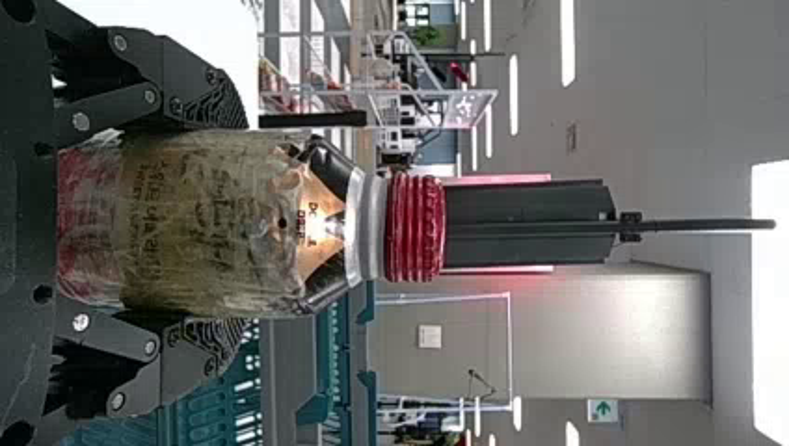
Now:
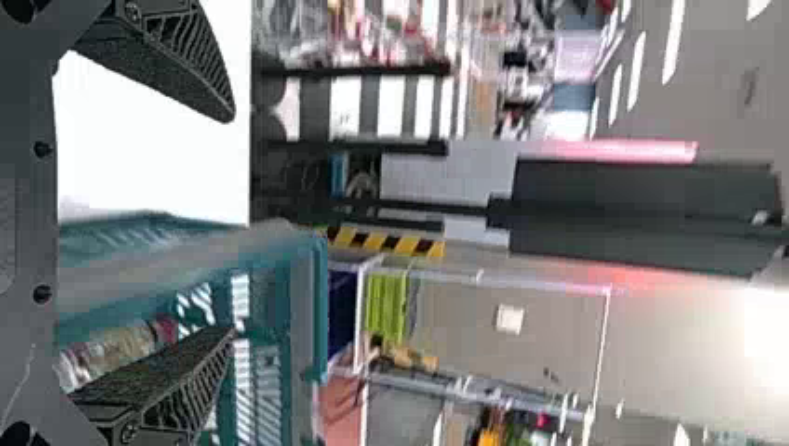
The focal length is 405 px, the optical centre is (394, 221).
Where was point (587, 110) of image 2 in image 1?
[452, 163]
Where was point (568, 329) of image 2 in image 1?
[480, 336]
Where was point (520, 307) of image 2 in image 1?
[437, 325]
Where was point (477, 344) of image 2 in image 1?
[404, 366]
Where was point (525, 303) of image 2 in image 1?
[442, 320]
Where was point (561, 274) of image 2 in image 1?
[468, 288]
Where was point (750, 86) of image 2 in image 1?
[572, 135]
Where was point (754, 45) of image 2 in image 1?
[569, 105]
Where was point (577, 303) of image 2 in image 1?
[484, 312]
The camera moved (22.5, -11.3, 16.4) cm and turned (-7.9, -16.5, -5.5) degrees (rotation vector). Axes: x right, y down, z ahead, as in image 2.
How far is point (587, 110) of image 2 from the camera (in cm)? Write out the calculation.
Same point in image 1: (452, 163)
Lens distortion: small
Corrected for the turn = (452, 163) rotated by (7.9, 16.5, 5.5) degrees = (593, 109)
Disparity in x = 593 − 587 = 6 px, too small to triangulate
Depth by eye ≈ 847.8 cm
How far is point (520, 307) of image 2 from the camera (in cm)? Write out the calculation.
Same point in image 1: (437, 325)
Lens distortion: small
Corrected for the turn = (437, 325) rotated by (7.9, 16.5, 5.5) degrees = (551, 282)
Disparity in x = 551 − 520 = 31 px
Pixels from centre = 551 − 394 = 157 px
Depth = (focal length × move right − pixels from centre × move ahead) / disparity = (405 × 22.5 − 157 × 16.4) / 31 = (9112.5 − 2574.8) / 31 = 6537.7 / 31 = 210.9 cm
